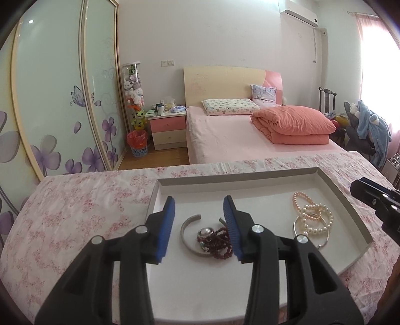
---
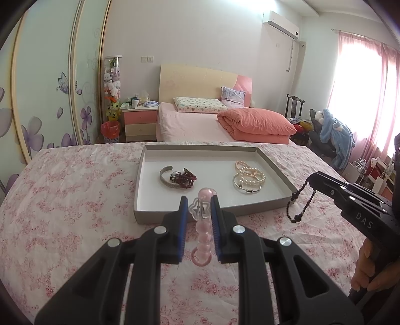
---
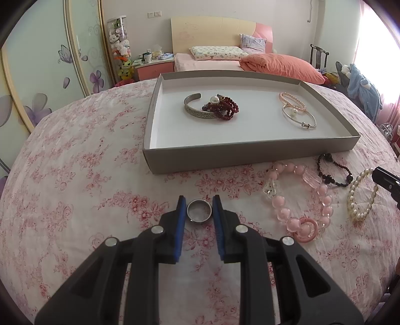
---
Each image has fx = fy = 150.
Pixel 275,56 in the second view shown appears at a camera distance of 206 centimeters.
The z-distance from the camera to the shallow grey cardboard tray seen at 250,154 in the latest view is 14 centimeters.
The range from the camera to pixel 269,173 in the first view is 25 centimeters.
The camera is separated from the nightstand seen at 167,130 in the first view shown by 182 centimeters.
